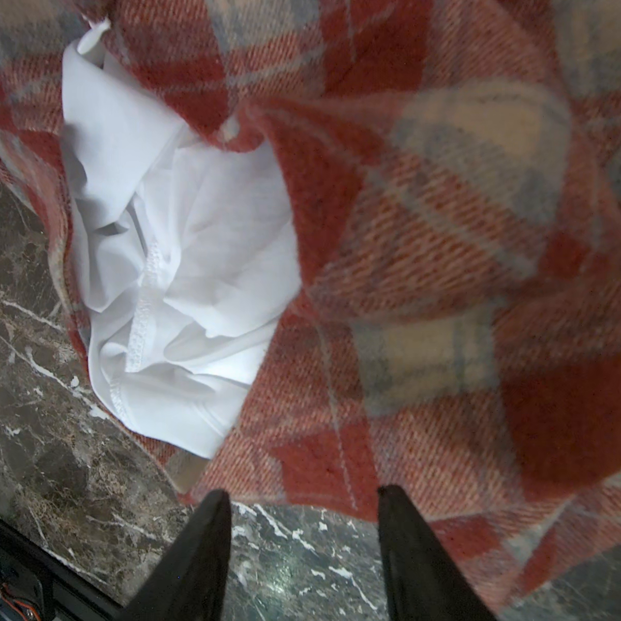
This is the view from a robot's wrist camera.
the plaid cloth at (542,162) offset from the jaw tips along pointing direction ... 2.8cm
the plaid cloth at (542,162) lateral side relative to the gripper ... Right
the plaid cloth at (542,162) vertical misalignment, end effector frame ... Up by 7.9cm
